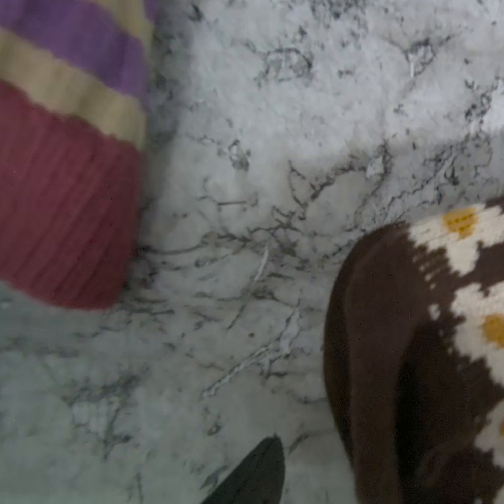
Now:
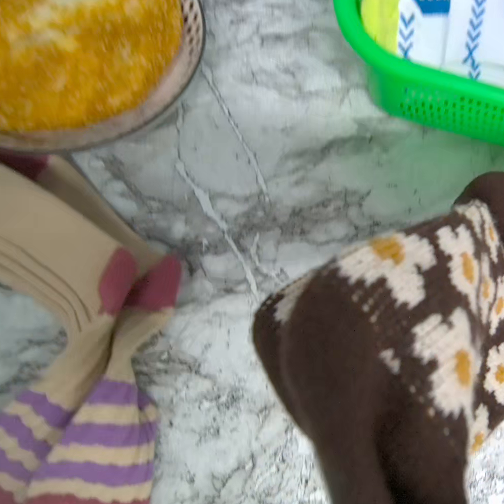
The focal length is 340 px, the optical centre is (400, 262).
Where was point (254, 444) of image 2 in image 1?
[400, 132]
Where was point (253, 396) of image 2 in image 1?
[409, 15]
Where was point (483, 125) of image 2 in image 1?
out of view
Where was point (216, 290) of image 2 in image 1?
out of view
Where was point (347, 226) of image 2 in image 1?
out of view
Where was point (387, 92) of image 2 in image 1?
out of view
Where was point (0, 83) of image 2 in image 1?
out of view
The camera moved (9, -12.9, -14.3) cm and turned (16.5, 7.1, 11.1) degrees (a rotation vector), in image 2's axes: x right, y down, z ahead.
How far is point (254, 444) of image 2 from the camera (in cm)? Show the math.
Same point in image 1: (400, 132)
Lens distortion: small, but non-square pixels can throw off triangulation
Estimated depth ≈ 24.8 cm
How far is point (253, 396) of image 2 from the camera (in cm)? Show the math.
Same point in image 1: (409, 15)
Lens distortion: small, but non-square pixels can throw off triangulation
Estimated depth ≈ 25.5 cm
